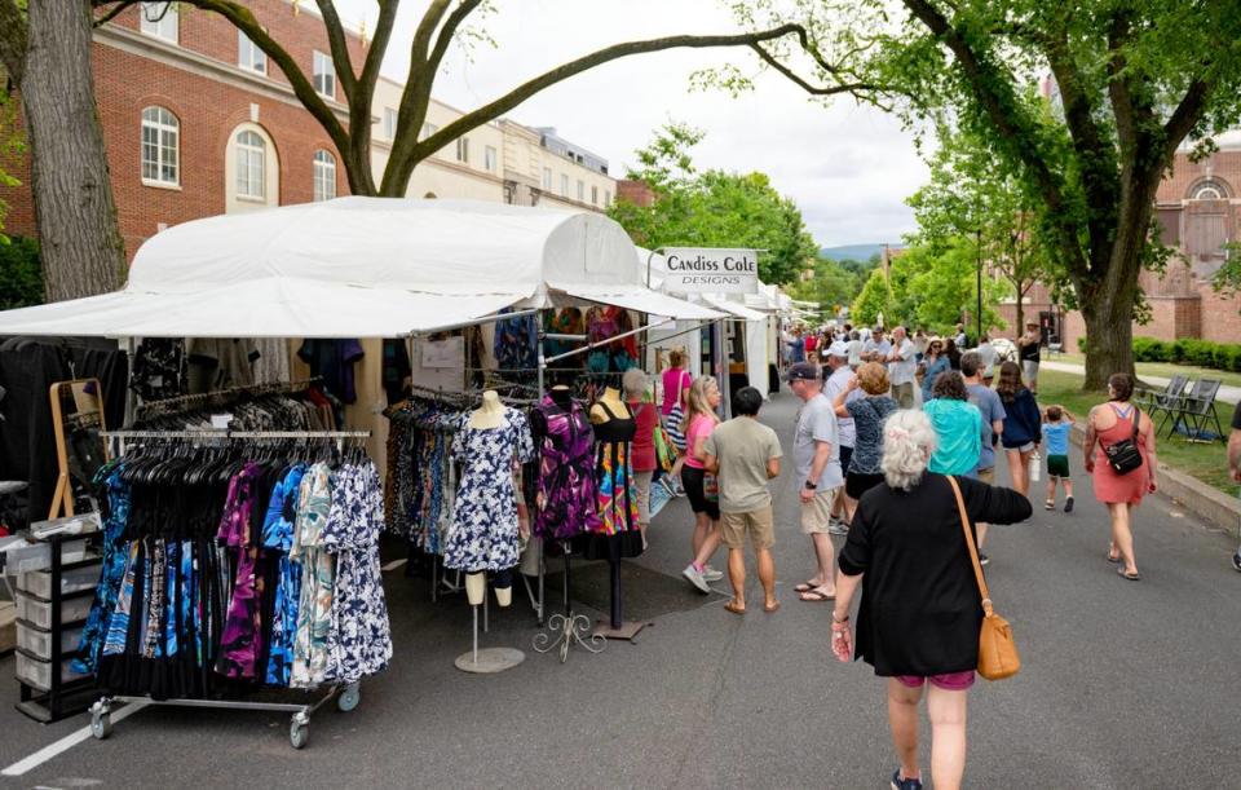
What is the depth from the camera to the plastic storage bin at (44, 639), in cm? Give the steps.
Edge pixels: (15, 640), (79, 645)
Actual size across the view: about 38.0 cm
Size in the image = sqrt((79 - 15)^2 + (645 - 640)^2) = 64 px
Focal length: about 930 px
Distance = focal length * actual size / size in the image = 930 * 38.0 / 64 = 552.2 cm
